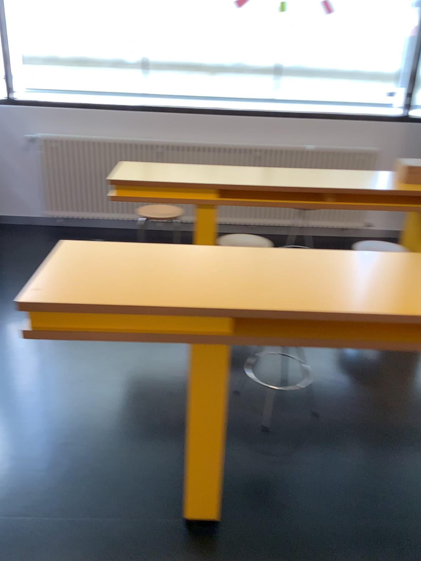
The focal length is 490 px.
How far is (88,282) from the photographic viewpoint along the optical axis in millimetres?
1479

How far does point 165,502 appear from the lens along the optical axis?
1845 millimetres

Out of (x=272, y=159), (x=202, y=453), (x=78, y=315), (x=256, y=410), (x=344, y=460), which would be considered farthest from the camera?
(x=272, y=159)

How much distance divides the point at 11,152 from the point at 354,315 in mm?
3947

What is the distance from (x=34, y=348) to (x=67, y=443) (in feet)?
2.72

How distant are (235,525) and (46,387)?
45.8 inches

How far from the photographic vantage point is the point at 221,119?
14.4 feet

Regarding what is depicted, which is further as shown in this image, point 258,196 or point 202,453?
point 258,196

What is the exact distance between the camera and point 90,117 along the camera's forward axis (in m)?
4.28

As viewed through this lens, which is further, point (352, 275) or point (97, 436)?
point (97, 436)

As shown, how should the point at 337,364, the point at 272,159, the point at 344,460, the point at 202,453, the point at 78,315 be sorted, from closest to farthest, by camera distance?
the point at 78,315
the point at 202,453
the point at 344,460
the point at 337,364
the point at 272,159

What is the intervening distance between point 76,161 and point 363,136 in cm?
256

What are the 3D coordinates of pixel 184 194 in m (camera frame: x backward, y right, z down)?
(-2.83, -0.15, -0.50)

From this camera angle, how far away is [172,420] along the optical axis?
7.43 ft

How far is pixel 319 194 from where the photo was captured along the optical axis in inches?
110

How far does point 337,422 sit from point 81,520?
3.91 feet

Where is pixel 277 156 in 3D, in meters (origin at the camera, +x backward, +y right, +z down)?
(-4.20, 0.57, -1.06)

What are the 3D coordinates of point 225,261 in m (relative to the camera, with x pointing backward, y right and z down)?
(-1.67, 0.05, -0.06)

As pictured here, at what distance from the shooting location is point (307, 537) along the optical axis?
1.75 meters

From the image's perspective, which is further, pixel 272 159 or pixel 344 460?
pixel 272 159

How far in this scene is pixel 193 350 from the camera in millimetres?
1466

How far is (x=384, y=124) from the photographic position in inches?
172

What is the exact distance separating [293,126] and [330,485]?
10.7ft
